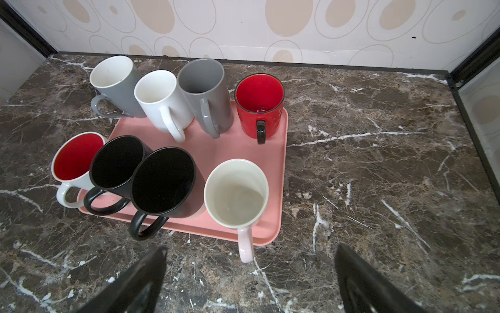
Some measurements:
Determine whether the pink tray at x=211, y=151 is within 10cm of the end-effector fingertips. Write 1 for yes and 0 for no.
0

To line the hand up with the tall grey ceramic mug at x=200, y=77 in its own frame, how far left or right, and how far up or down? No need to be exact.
left by 9cm, up by 6cm

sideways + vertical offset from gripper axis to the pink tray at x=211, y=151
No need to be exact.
left by 8cm, down by 7cm

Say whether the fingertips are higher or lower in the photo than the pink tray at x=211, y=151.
lower

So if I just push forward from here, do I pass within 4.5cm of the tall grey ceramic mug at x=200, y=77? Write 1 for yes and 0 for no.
0

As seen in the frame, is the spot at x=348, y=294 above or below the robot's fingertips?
below

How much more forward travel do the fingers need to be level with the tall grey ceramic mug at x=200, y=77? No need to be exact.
around 29cm

